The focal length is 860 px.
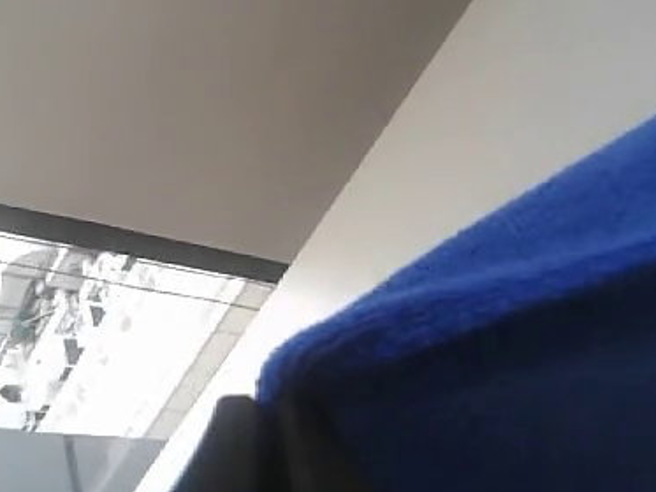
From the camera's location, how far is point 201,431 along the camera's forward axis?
0.91 metres

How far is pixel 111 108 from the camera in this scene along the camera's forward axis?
42.62 inches

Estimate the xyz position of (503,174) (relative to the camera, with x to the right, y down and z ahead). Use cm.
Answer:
(13.0, -5.3, 65.7)

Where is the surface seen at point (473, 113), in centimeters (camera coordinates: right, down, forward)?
(11.5, -10.6, 69.9)

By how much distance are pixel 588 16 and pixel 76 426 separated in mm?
1494

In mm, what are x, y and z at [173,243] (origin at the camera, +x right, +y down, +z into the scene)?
(-240, -4, 1326)

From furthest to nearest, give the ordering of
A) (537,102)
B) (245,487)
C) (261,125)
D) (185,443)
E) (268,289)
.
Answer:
(268,289)
(261,125)
(185,443)
(537,102)
(245,487)

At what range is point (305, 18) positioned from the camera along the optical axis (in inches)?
42.57

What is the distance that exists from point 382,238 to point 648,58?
10.15 inches

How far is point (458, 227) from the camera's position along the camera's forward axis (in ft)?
2.23

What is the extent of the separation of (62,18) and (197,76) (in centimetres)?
19.0

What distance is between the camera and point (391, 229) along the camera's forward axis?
74.2 cm

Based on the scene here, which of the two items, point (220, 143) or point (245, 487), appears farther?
point (220, 143)

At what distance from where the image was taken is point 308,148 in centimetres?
125.5

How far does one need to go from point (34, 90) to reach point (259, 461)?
1.01 m

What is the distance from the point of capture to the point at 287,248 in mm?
1425

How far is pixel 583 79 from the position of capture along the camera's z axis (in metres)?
0.62

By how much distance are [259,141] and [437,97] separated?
1.674ft

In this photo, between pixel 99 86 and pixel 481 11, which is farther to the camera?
pixel 99 86

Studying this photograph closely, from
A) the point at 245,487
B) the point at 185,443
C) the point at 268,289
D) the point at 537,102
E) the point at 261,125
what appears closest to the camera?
the point at 245,487

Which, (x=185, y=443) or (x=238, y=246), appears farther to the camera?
(x=238, y=246)

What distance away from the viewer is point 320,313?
31.22 inches

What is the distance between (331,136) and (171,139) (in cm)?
23.8
